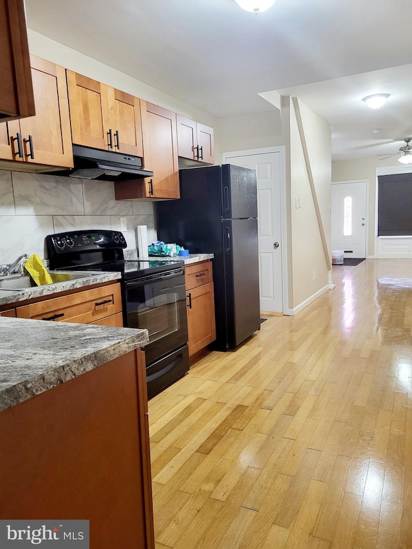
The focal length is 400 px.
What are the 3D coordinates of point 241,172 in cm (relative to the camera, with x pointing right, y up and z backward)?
(31, 92, -360)

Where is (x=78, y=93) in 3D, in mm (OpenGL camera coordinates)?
(-788, 1125, -2488)

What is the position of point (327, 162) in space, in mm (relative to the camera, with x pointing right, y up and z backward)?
(1864, 1720, -6164)

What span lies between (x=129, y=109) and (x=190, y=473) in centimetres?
242

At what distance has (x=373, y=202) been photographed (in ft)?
32.6

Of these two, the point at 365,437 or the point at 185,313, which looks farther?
the point at 185,313

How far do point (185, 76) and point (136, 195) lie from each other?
45.0 inches

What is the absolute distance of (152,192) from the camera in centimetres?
321

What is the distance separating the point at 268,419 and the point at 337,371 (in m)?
0.97

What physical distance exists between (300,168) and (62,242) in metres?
3.30

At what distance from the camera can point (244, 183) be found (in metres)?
3.68

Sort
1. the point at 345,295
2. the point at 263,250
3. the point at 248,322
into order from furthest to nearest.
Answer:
1. the point at 345,295
2. the point at 263,250
3. the point at 248,322

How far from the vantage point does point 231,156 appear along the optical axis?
4992mm

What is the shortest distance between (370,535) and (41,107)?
2559 mm

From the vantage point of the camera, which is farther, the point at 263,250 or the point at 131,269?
the point at 263,250

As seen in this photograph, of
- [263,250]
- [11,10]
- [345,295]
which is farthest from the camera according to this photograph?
[345,295]

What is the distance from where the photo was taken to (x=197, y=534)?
1529 mm

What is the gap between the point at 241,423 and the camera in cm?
236

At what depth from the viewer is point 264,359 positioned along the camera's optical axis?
11.2 ft

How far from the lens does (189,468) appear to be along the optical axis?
194 centimetres

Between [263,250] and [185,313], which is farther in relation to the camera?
[263,250]

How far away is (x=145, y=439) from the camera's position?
44.9 inches

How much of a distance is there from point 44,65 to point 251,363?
2543 mm
